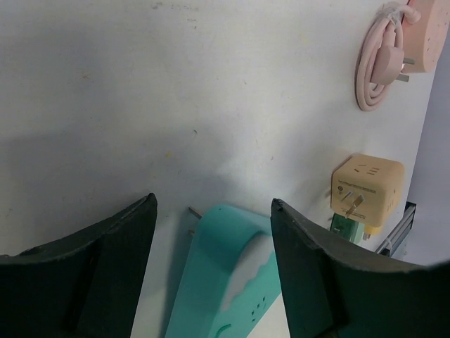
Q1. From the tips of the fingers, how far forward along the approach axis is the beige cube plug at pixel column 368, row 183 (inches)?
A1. around 3.4 inches

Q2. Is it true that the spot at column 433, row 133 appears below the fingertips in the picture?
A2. no

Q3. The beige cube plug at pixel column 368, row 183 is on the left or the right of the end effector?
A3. right

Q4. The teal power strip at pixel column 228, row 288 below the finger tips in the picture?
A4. yes

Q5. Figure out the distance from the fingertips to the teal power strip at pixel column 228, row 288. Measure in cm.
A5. around 4.6 centimetres

